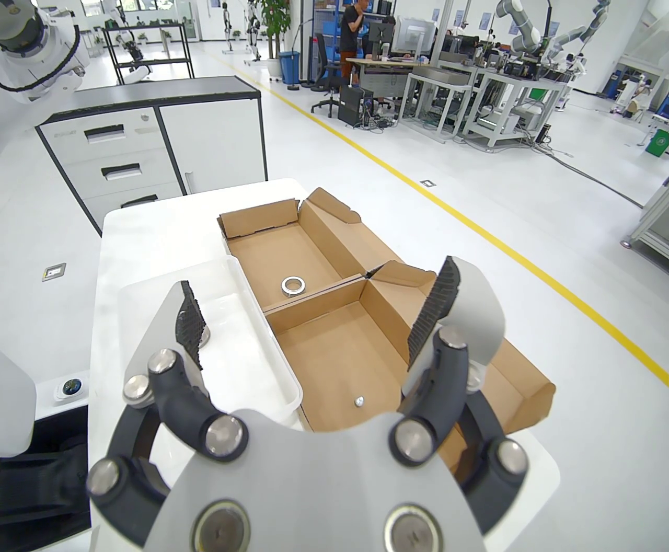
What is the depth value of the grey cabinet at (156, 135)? In this image, the depth of the grey cabinet at (156, 135) is roughly 91.7cm.
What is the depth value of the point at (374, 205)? In this image, the depth of the point at (374, 205) is roughly 207.4cm.
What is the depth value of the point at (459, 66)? In this image, the depth of the point at (459, 66) is roughly 320.0cm.
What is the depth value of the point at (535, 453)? In this image, the depth of the point at (535, 453) is roughly 36.3cm.
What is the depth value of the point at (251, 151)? In this image, the depth of the point at (251, 151) is roughly 108.5cm.
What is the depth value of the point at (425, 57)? In this image, the depth of the point at (425, 57) is roughly 362.2cm.
